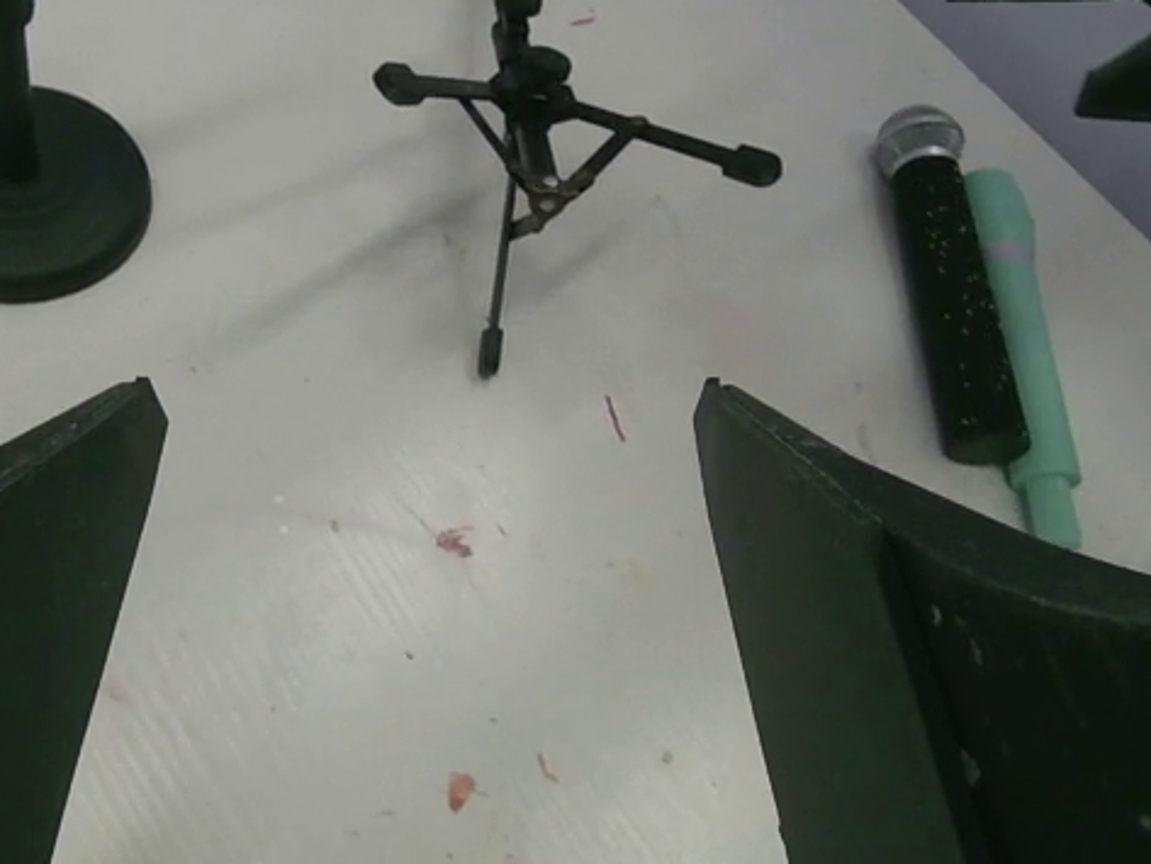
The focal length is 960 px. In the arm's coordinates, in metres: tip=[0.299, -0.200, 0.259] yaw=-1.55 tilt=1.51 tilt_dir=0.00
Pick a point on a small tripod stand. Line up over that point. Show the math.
Small tripod stand: at (526, 91)
Spot straight below the gripper: (255, 731)
Gap right in the image ≈ 0.077 m
Gap up in the image ≈ 0.252 m
Image right, in the arm's axes = (cos(yaw), sin(yaw)) = (cos(-1.55), sin(-1.55)) = (0.021, -1.000)
Image up, in the arm's axes = (-sin(yaw), cos(yaw)) = (1.000, 0.021)
Move = gap right · image right + gap up · image up = 0.077 · (0.021, -1.000) + 0.252 · (1.000, 0.021) = (0.254, -0.072) m
Goal = tip + move = (0.299, -0.200) + (0.254, -0.072) = (0.553, -0.272) m
Distance to move = √(0.254² + (-0.072)²) = 0.264 m
Lined up already (within 0.02 m)? 0.264 ≥ 0.02, so no
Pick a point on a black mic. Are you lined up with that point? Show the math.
Black mic: at (981, 424)
Spot straight below the gripper: (255, 731)
Gap right in the image ≈ 0.343 m
Gap up in the image ≈ 0.158 m
Image right, in the arm's axes = (cos(yaw), sin(yaw)) = (cos(-1.55), sin(-1.55)) = (0.021, -1.000)
Image up, in the arm's axes = (-sin(yaw), cos(yaw)) = (1.000, 0.021)
Move = gap right · image right + gap up · image up = 0.343 · (0.021, -1.000) + 0.158 · (1.000, 0.021) = (0.165, -0.340) m
Goal = tip + move = (0.299, -0.200) + (0.165, -0.340) = (0.464, -0.540) m
Distance to move = √(0.165² + (-0.340)²) = 0.378 m
Lined up (within 0.02 m)? 0.378 ≥ 0.02, so no
